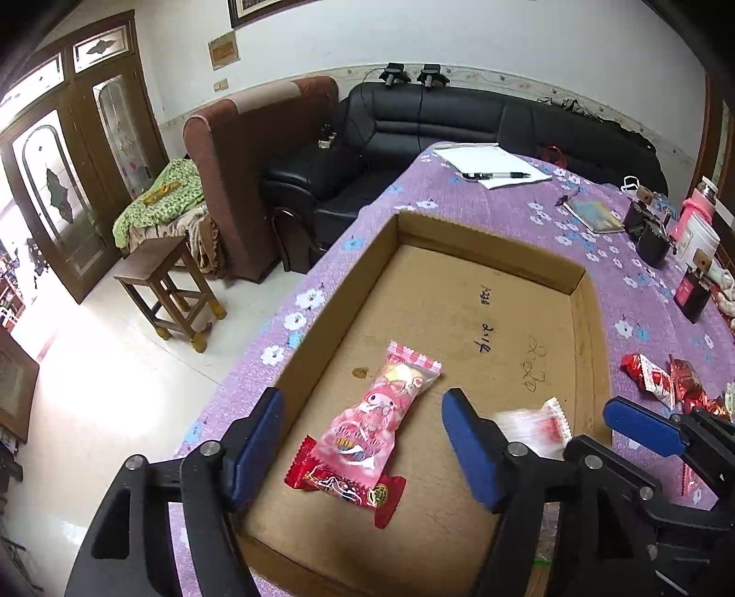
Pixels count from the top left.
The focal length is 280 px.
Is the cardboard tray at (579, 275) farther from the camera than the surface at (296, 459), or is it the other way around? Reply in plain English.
Farther: the cardboard tray at (579, 275)

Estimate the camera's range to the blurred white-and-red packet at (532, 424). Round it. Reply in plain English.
About 0.14 metres from the camera.

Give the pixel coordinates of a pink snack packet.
(383, 417)

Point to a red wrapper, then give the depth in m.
(344, 487), 0.13 metres

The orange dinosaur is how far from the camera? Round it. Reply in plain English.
I can't tell, because I don't see any orange dinosaur.

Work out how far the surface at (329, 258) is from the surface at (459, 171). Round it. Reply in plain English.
Looks like 0.32 metres.

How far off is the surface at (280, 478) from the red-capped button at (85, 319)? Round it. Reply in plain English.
This image doesn't seem to have a red-capped button in it.

